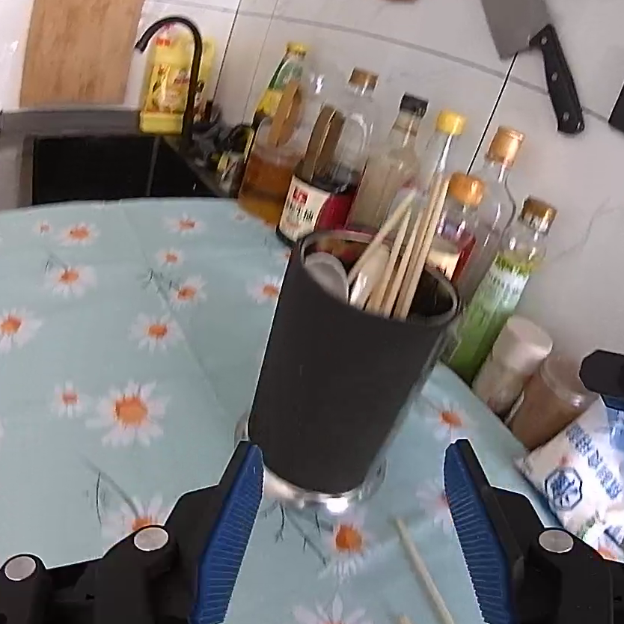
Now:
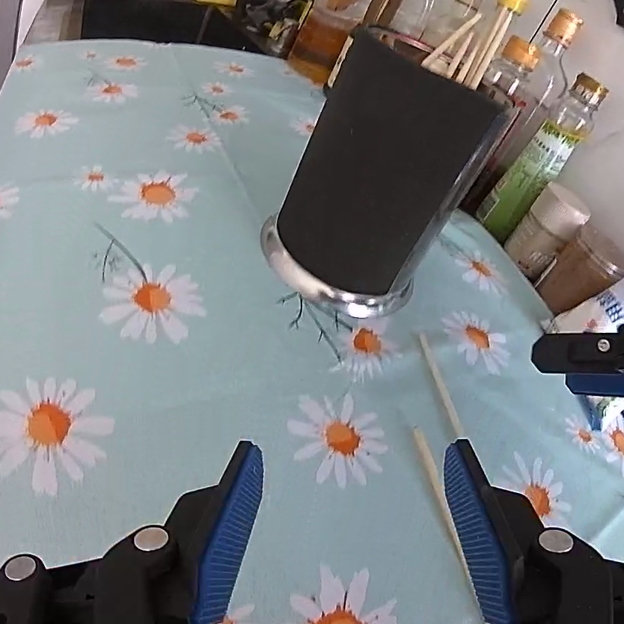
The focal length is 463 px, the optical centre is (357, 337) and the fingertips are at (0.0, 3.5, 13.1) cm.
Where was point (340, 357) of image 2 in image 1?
[326, 560]
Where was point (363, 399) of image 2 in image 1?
[350, 598]
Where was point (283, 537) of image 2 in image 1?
out of view
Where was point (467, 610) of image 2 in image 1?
out of view
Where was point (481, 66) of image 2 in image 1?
[425, 243]
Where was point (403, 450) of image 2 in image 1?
out of view
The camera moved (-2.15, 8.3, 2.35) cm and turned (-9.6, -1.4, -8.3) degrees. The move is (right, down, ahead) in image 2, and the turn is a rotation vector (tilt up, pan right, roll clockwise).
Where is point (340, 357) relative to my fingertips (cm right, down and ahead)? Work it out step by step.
Same point in image 1: (326, 560)
Lens distortion: too large to triangulate
Depth by eye: about 28.0 cm
Right of the camera = (x - centre x) * depth / focal length = (340 - 357) * 28.0 / 463 = -1.0 cm
Down from the camera = (y - centre y) * depth / focal length = (357 - 337) * 28.0 / 463 = 1.2 cm
Offset = (right, down, depth) - fingertips = (-1.0, 1.2, 28.0) - (0.0, 3.5, 13.1) = (-1.0, -2.3, 14.9) cm
Is that point where the fingertips would close? no
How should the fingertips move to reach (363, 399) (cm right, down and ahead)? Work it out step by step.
Same point in image 1: (350, 598)
Lens distortion: too large to triangulate
Depth by eye: about 26.6 cm
Right of the camera = (x - centre x) * depth / focal length = (363 - 357) * 26.6 / 463 = 0.3 cm
Down from the camera = (y - centre y) * depth / focal length = (399 - 337) * 26.6 / 463 = 3.6 cm
Offset = (right, down, depth) - fingertips = (0.3, 3.6, 26.6) - (0.0, 3.5, 13.1) = (0.3, 0.1, 13.5) cm
Is that point where the fingertips would close? no
